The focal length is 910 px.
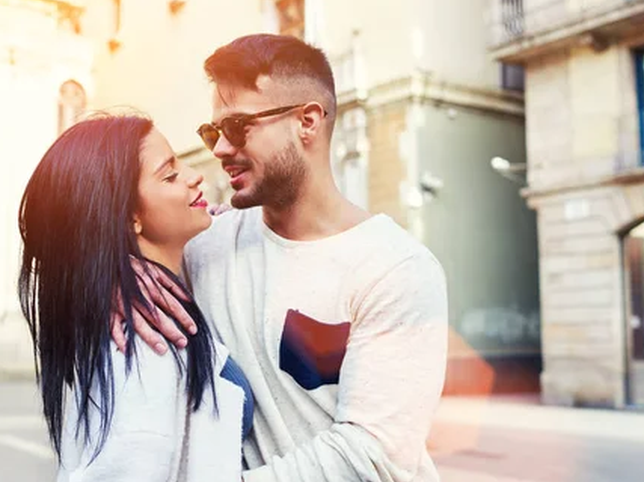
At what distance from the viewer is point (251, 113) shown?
6.93ft

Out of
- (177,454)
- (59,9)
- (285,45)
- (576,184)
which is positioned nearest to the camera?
(177,454)

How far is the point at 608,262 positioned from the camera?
14.9 meters

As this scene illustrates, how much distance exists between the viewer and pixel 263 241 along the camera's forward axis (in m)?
2.17

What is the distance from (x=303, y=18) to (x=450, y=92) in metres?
3.86

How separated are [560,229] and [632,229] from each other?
1182mm

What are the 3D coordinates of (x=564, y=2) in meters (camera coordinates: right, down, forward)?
(4.13, -4.07, 15.67)

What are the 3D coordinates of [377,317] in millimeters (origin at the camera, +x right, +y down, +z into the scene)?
(114, 156, 1870)

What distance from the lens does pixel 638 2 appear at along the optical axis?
1424 centimetres

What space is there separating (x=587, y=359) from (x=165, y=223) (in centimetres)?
1400

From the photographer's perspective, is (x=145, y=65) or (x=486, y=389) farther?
(x=145, y=65)

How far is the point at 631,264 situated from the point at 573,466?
7.27 m

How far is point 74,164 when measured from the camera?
6.28 feet

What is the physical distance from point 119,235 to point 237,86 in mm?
492

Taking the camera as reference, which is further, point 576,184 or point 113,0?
point 113,0

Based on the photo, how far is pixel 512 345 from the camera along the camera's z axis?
58.4 ft

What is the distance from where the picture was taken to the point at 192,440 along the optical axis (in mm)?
1764

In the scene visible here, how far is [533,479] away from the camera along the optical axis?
8.06 metres

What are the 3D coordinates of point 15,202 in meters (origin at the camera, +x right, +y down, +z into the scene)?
(-7.77, -0.98, 22.99)

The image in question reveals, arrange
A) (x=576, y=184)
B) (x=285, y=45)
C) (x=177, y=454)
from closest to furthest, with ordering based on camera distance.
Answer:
1. (x=177, y=454)
2. (x=285, y=45)
3. (x=576, y=184)

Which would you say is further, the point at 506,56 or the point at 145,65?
the point at 145,65

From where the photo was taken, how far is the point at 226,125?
211 cm

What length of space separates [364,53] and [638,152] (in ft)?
18.8
